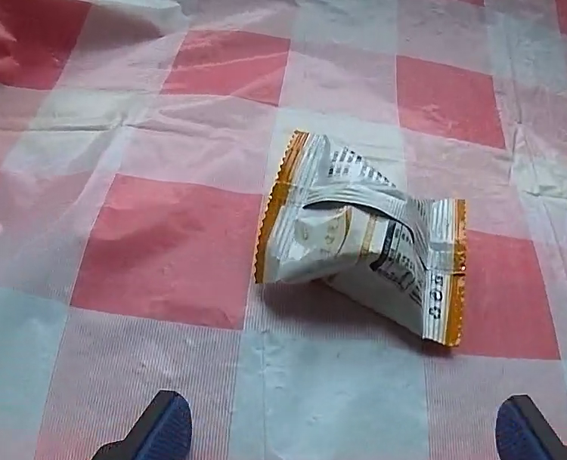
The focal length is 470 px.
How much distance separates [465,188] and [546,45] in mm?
144

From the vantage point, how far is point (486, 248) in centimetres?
17.2

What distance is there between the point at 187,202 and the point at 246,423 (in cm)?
8.1

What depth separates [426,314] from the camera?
142 millimetres

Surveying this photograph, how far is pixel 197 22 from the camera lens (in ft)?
0.78

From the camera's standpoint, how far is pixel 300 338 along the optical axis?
139 mm

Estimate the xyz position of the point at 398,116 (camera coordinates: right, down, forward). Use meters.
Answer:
(0.054, -0.055, 0.213)

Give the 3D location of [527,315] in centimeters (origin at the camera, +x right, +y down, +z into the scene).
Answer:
(9.0, 3.1, 15.4)

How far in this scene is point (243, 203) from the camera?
17.0cm

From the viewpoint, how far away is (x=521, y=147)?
0.21m

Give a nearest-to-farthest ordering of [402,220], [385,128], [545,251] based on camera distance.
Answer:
1. [402,220]
2. [545,251]
3. [385,128]

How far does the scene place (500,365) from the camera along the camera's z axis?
0.14 m

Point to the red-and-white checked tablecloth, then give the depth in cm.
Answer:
(140,250), 15.2 cm

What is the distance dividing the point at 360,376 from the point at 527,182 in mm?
131

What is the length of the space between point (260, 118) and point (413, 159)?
69mm

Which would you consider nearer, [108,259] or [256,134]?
[108,259]

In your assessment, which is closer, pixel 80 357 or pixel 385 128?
pixel 80 357

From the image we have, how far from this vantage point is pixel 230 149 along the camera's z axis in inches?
7.37
